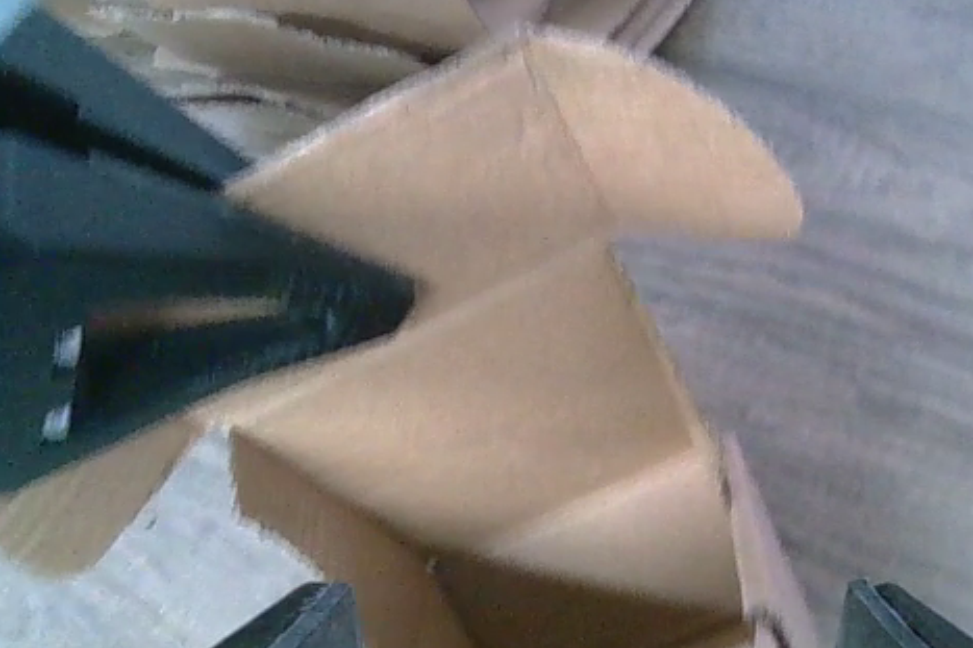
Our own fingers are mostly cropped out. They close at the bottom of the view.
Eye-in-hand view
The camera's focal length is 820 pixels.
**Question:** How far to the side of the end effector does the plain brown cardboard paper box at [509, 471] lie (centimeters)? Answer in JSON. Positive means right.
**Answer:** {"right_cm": -2.6}

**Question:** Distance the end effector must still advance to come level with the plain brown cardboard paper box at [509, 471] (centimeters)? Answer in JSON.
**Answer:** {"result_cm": 12.8}

